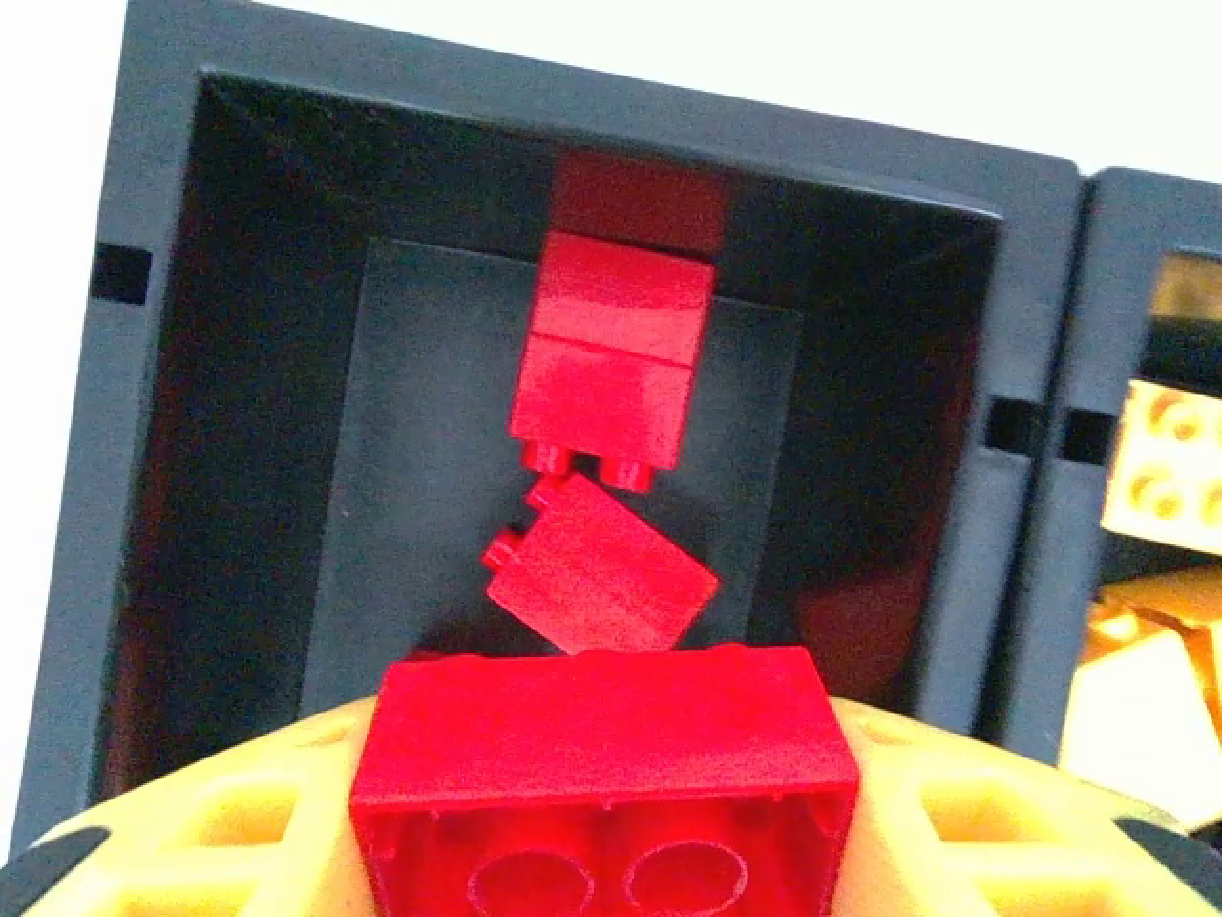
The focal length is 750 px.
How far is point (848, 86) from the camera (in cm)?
17.0
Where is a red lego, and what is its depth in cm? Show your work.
Pixel: (596, 784)
Endpoints: (356, 781), (858, 781)
Size in pixels = 858 - 356 = 502 px
Physical size: about 4.6 cm
Distance = focal length * physical size / size in pixels = 750 * 4.6 / 502 = 6.9 cm
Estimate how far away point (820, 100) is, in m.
0.170
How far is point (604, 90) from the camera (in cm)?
9.2
